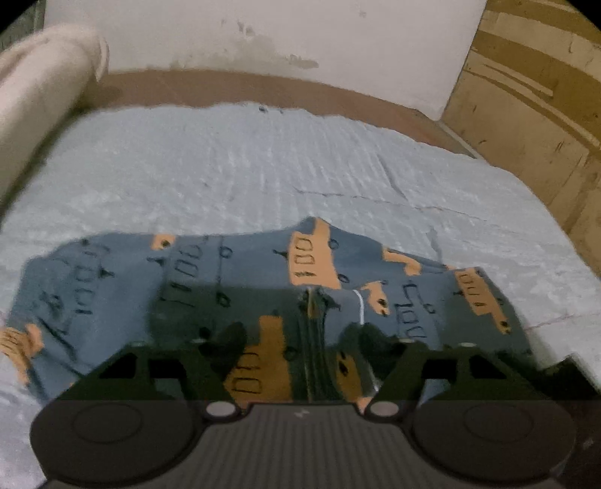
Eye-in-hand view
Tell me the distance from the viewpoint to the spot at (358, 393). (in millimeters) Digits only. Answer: 158
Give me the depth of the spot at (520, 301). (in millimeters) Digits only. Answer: 278
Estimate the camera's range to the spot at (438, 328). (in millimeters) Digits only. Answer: 206
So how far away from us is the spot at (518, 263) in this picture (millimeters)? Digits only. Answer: 345
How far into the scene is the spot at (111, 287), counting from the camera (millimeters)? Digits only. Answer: 151
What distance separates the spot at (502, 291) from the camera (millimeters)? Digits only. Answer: 283
